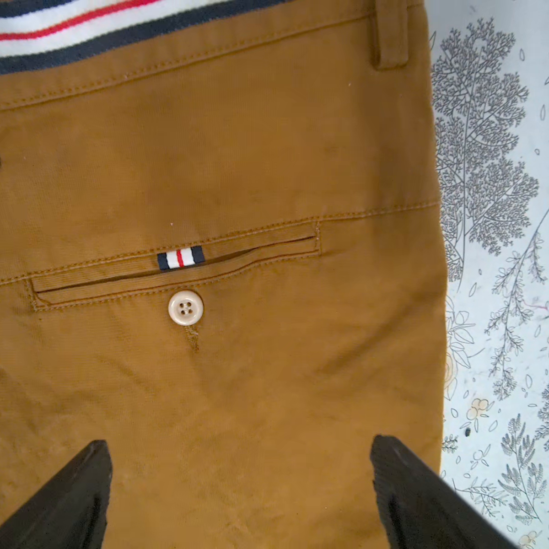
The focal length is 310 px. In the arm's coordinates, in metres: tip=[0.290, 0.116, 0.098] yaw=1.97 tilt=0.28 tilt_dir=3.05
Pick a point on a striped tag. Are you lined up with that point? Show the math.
Striped tag: pixel (188, 256)
Going straight down, the gripper lands at: (219, 348)
Error right in the image ≈ -0.014 m
Error up in the image ≈ 0.046 m
Image right, in the arm's axes = (cos(yaw), sin(yaw)) = (cos(1.97), sin(1.97)) = (-0.389, 0.921)
Image up, in the arm's axes = (-sin(yaw), cos(yaw)) = (-0.921, -0.389)
Move = error right · image right + error up · image up = -0.014 · (-0.389, 0.921) + 0.046 · (-0.921, -0.389) = (-0.037, -0.031) m
New position = tip + move = (0.290, 0.116) + (-0.037, -0.031) = (0.253, 0.085) m
Length of the move = √((-0.037)² + (-0.031)²) = 0.048 m
Lined up (within 0.02 m)? 0.048 ≥ 0.02, so no
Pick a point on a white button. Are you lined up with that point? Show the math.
White button: pixel (185, 304)
Going straight down, the gripper lands at: (219, 348)
Error right in the image ≈ -0.016 m
Error up in the image ≈ 0.024 m
Image right, in the arm's axes = (cos(yaw), sin(yaw)) = (cos(1.97), sin(1.97)) = (-0.389, 0.921)
Image up, in the arm's axes = (-sin(yaw), cos(yaw)) = (-0.921, -0.389)
Move = error right · image right + error up · image up = -0.016 · (-0.389, 0.921) + 0.024 · (-0.921, -0.389) = (-0.016, -0.024) m
New position = tip + move = (0.290, 0.116) + (-0.016, -0.024) = (0.274, 0.092) m
Length of the move = √((-0.016)² + (-0.024)²) = 0.029 m
Lined up (within 0.02 m)? 0.029 ≥ 0.02, so no
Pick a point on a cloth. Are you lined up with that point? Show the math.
Cloth: pixel (231, 136)
Going straight down, the gripper lands at: (219, 348)
Error right in the image ≈ 0.007 m
Error up in the image ≈ 0.096 m
Image right, in the arm's axes = (cos(yaw), sin(yaw)) = (cos(1.97), sin(1.97)) = (-0.389, 0.921)
Image up, in the arm's axes = (-sin(yaw), cos(yaw)) = (-0.921, -0.389)
Move = error right · image right + error up · image up = 0.007 · (-0.389, 0.921) + 0.096 · (-0.921, -0.389) = (-0.091, -0.031) m
New position = tip + move = (0.290, 0.116) + (-0.091, -0.031) = (0.199, 0.085) m
Length of the move = √((-0.091)² + (-0.031)²) = 0.096 m
Lined up (within 0.02 m)? 0.096 ≥ 0.02, so no
